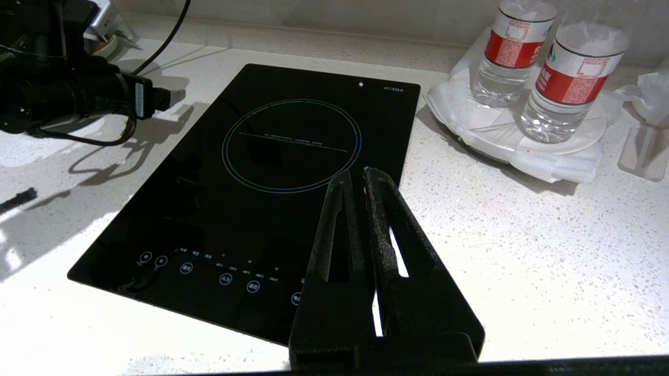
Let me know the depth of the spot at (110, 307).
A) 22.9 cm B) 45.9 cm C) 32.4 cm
C)
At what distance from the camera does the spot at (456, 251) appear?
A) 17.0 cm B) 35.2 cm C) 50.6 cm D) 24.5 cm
B)
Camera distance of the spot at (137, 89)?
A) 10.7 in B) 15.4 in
B)
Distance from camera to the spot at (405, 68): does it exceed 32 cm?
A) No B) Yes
B)
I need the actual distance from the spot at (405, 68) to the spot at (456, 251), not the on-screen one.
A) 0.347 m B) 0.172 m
A)
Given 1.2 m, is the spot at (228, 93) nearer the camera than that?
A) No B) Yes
B)
